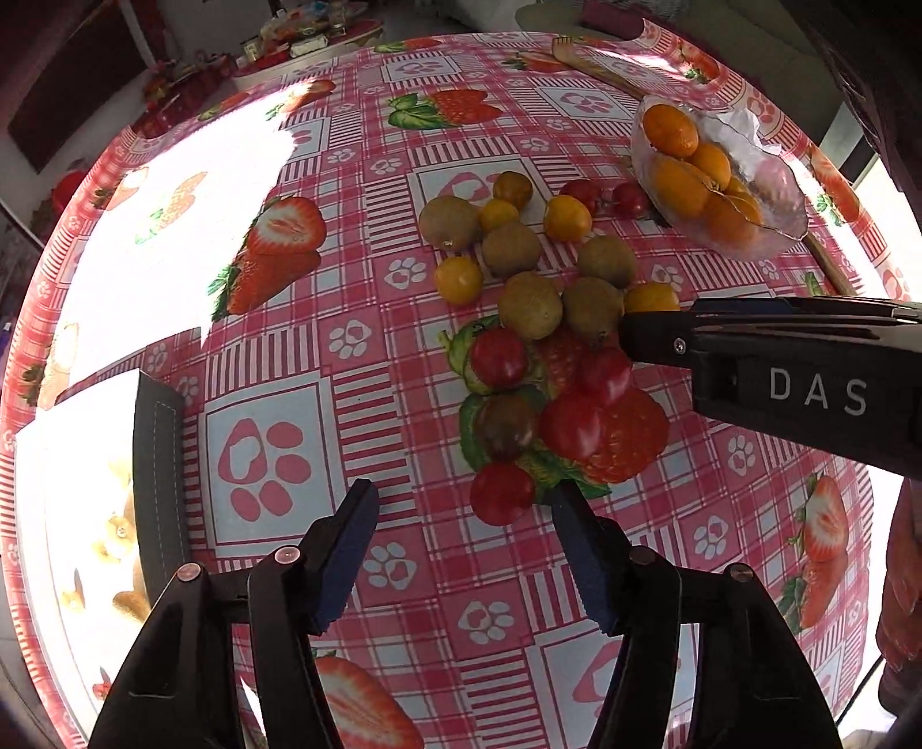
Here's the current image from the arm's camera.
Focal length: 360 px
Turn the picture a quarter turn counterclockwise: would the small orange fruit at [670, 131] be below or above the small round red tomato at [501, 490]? above
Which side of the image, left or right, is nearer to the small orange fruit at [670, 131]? right
